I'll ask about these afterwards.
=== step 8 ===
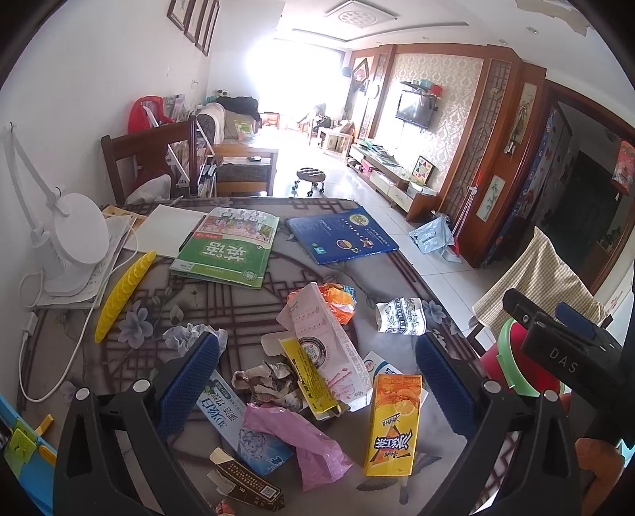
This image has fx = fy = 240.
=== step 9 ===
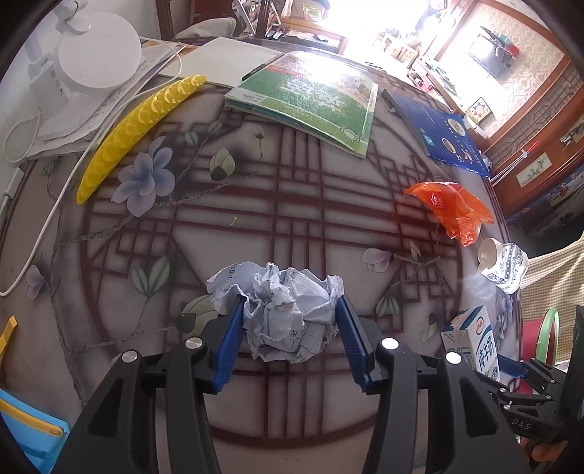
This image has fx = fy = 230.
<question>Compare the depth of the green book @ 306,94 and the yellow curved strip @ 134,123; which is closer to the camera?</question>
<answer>yellow curved strip</answer>
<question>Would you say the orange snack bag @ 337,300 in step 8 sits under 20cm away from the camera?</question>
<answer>no</answer>
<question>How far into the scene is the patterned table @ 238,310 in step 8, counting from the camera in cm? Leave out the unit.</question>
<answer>38.6</answer>
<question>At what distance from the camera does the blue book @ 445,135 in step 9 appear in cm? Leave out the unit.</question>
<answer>33.2</answer>
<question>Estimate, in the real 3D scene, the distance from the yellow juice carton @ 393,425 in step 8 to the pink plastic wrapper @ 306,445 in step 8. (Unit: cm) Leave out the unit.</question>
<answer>10.5</answer>
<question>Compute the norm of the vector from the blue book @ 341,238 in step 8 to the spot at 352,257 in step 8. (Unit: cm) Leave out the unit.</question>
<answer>6.9</answer>
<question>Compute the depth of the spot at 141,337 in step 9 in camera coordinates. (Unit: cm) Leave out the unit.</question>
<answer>13.0</answer>
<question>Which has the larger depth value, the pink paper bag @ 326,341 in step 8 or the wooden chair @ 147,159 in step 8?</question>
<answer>wooden chair</answer>
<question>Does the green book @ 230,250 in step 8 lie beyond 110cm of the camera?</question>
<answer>no</answer>
